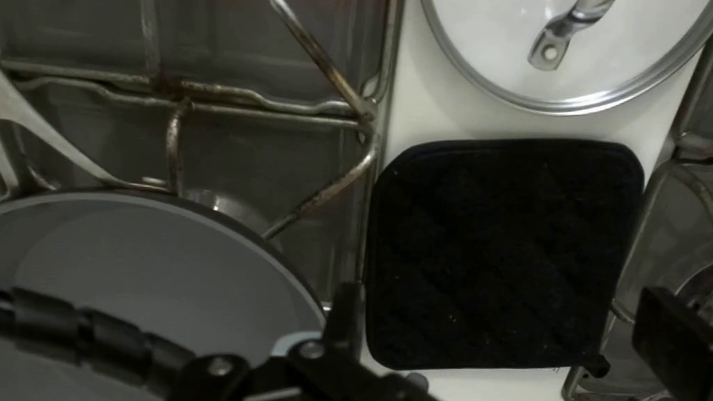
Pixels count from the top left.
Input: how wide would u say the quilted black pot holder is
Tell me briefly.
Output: Side to side, the width of the quilted black pot holder is about 6.6 inches.
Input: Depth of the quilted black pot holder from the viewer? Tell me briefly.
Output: The camera sees the quilted black pot holder at a depth of 12.7 inches.
